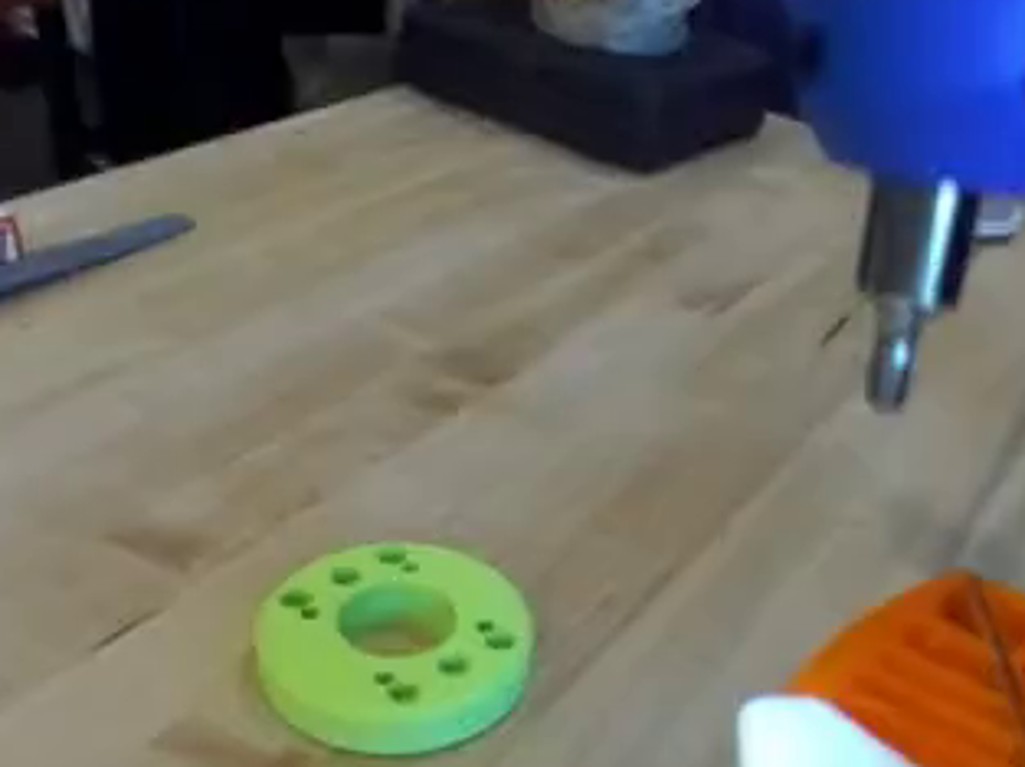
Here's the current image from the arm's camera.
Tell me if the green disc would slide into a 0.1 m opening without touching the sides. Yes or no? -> yes
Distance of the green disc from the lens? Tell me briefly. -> Somewhere near 0.408 m.
